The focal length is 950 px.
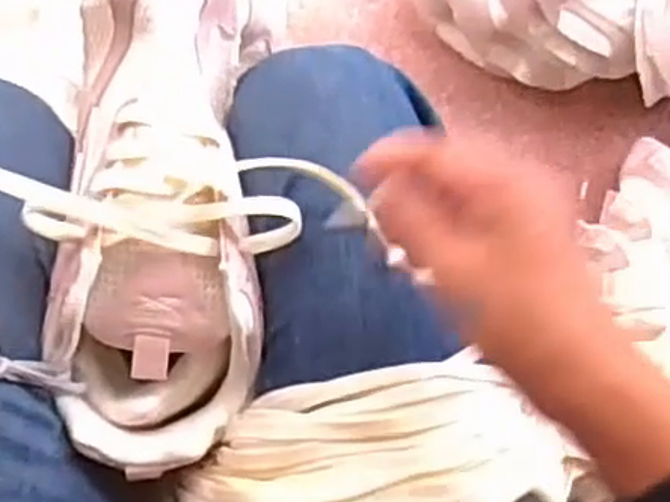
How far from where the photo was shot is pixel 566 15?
2.698 ft

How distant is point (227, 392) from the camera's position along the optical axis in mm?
458

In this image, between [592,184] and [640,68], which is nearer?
[640,68]

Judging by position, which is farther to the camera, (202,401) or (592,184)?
(592,184)

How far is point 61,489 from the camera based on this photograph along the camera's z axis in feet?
1.379

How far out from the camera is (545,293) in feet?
1.003

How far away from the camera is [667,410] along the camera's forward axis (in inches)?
11.42

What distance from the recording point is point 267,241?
43.2cm

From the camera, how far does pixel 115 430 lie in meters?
0.439

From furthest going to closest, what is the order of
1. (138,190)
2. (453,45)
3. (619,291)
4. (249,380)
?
(453,45) → (619,291) → (249,380) → (138,190)

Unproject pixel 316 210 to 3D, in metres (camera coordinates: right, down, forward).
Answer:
(-0.009, -0.019, 0.436)

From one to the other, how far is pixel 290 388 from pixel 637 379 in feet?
0.600

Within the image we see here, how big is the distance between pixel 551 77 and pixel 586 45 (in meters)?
0.045

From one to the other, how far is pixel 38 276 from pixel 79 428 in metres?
0.071

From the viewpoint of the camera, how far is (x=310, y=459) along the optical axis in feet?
1.372

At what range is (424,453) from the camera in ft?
1.349

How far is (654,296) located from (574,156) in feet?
0.686

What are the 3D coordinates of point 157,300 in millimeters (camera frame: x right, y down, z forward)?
(-79, 22, 423)

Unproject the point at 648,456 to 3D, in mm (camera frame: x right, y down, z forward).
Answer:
(97, 64, 291)

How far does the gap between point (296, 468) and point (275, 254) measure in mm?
100

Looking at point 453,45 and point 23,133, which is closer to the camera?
point 23,133

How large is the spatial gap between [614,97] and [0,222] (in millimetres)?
668

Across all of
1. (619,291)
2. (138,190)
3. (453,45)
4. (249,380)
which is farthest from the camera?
(453,45)
